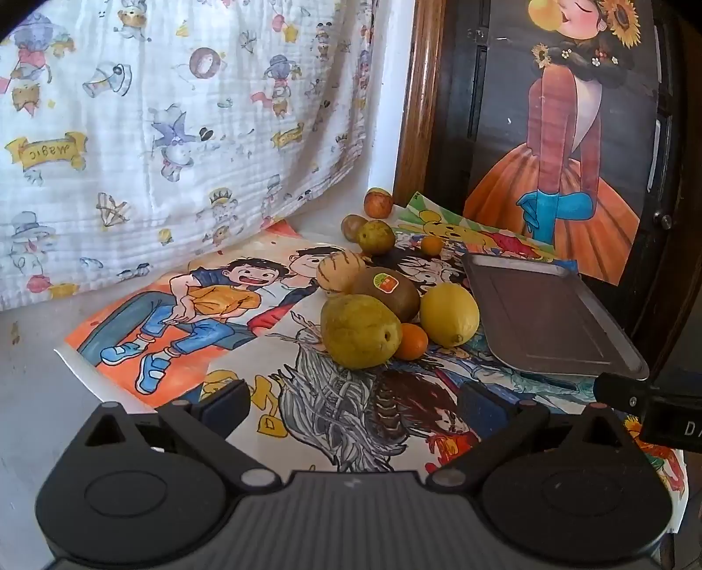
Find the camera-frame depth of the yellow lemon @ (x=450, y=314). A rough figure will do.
I'd estimate 26cm.
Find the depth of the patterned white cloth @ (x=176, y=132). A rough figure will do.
I'd estimate 23cm.
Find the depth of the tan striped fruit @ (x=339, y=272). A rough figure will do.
I'd estimate 31cm.
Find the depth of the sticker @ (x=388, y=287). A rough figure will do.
I'd estimate 28cm.
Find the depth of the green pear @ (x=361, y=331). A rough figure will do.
I'd estimate 21cm.
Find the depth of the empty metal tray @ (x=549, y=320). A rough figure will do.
I'd estimate 34cm.
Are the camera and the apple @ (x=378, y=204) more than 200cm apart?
No.
